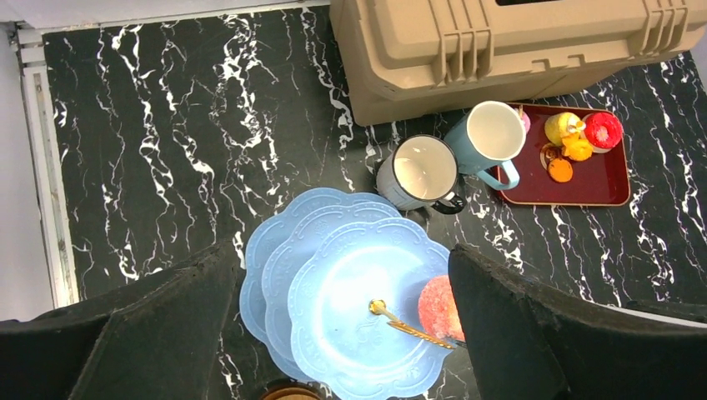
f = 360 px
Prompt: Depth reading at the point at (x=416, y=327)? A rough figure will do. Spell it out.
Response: Thirty-one centimetres.

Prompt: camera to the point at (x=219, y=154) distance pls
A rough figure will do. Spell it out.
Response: Fifty-one centimetres.

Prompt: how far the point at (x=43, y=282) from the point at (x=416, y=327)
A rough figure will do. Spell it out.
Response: Forty-seven centimetres.

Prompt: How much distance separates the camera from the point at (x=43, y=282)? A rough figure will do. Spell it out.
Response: Forty-six centimetres.

